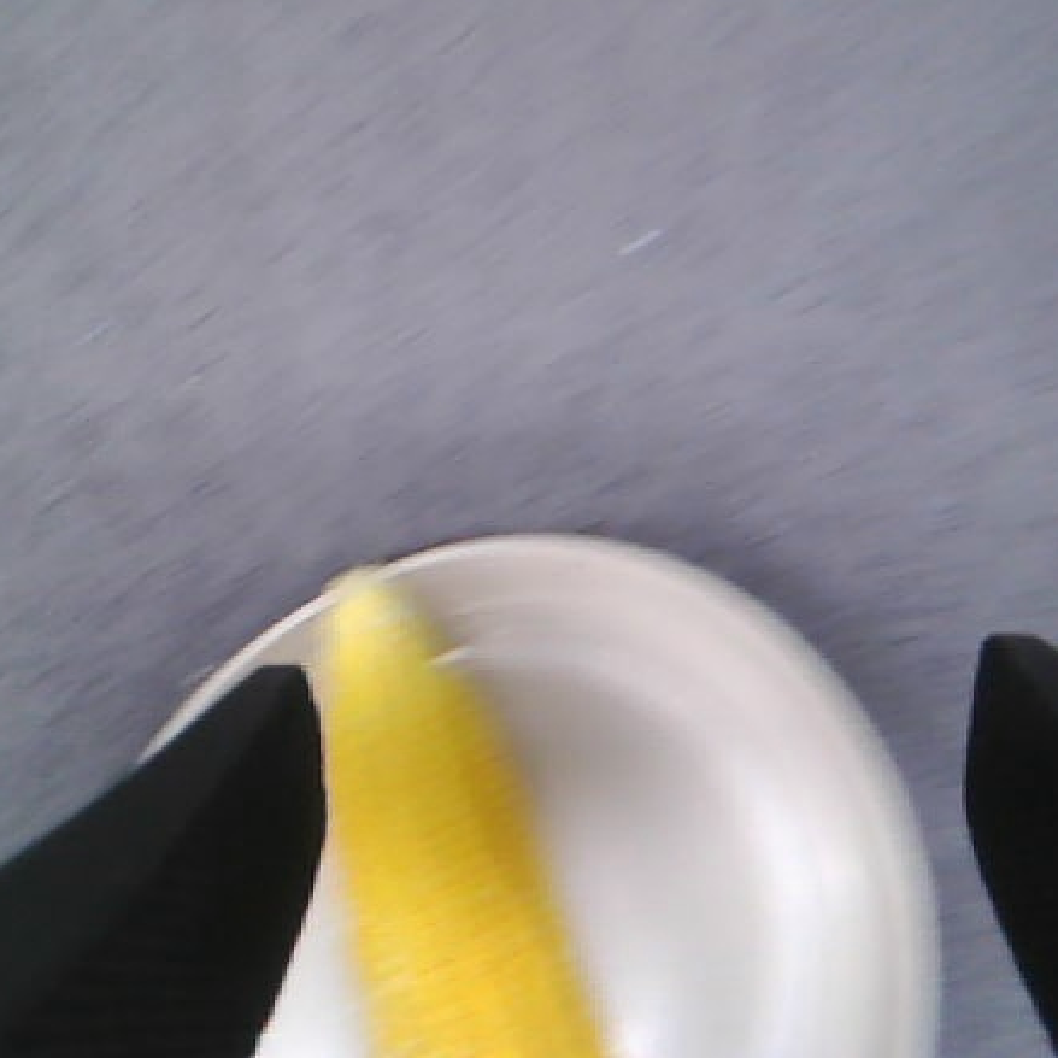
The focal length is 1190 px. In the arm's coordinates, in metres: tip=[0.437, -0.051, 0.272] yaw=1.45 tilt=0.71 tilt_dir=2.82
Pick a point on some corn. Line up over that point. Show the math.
Corn: pixel (466, 972)
Spot straight below the gripper: (503, 785)
Offset right in the picture ≈ -0.007 m
Offset up in the picture ≈ -0.040 m
Picture right, in the arm's axes = (cos(yaw), sin(yaw)) = (cos(1.45), sin(1.45)) = (0.121, 0.993)
Picture up, in the arm's axes = (-sin(yaw), cos(yaw)) = (-0.993, 0.121)
Move = offset right * picture right + offset up * picture up = -0.007 * (0.121, 0.993) + (-0.040) * (-0.993, 0.121) = (0.039, -0.012) m
Goal = tip + move = (0.437, -0.051) + (0.039, -0.012) = (0.476, -0.063) m
Length of the move = sqrt(0.039^2 + (-0.012)^2) = 0.041 m
Lined up before moving (within 0.02 m)? 0.041 >= 0.02, so no
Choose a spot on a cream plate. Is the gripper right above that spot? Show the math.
Cream plate: pixel (729, 823)
Spot straight below the gripper: (503, 785)
Offset right in the picture ≈ 0.060 m
Offset up in the picture ≈ -0.009 m
Picture right, in the arm's axes = (cos(yaw), sin(yaw)) = (cos(1.45), sin(1.45)) = (0.121, 0.993)
Picture up, in the arm's axes = (-sin(yaw), cos(yaw)) = (-0.993, 0.121)
Move = offset right * picture right + offset up * picture up = 0.060 * (0.121, 0.993) + (-0.009) * (-0.993, 0.121) = (0.016, 0.058) m
Goal = tip + move = (0.437, -0.051) + (0.016, 0.058) = (0.453, 0.007) m
Length of the move = sqrt(0.016^2 + 0.058^2) = 0.060 m
Lined up (within 0.02 m)? 0.060 >= 0.02, so no
